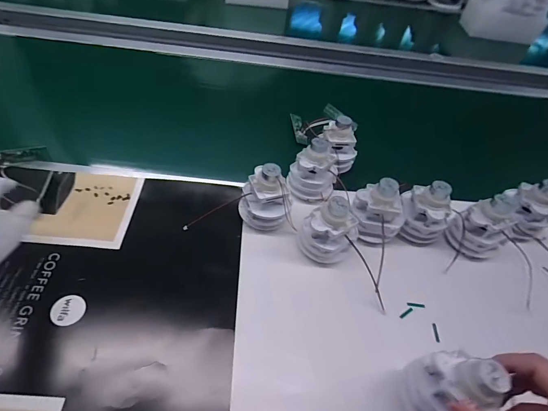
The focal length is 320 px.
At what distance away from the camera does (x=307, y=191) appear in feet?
1.525

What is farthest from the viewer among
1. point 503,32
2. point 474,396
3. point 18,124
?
point 503,32

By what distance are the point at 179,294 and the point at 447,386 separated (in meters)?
0.272

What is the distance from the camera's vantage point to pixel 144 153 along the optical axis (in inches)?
41.20

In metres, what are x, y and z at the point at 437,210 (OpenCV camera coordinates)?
(0.205, 0.007, 0.418)

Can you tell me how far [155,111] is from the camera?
1023mm

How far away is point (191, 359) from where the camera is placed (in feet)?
1.039

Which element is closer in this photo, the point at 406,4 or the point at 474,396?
the point at 474,396

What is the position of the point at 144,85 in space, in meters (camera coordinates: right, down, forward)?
(-0.407, -0.375, 0.986)

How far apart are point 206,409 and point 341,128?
402mm

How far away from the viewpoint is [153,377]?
30.2 cm

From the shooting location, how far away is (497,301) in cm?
44.3

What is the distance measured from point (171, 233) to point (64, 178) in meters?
0.185

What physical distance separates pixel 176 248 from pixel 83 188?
17.1 centimetres

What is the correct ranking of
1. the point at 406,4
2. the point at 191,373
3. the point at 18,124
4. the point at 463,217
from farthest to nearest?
the point at 406,4, the point at 18,124, the point at 463,217, the point at 191,373

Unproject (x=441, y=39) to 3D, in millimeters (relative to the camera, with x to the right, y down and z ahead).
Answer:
(687, -681, 1384)

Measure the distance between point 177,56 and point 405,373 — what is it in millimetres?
1010

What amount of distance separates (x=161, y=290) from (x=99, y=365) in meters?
0.094

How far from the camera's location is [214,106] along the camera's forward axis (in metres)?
1.087

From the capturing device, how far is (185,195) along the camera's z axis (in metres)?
0.462

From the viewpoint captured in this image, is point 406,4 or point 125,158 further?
point 406,4

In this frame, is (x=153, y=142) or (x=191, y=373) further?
(x=153, y=142)

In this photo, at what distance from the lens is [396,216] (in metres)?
0.418
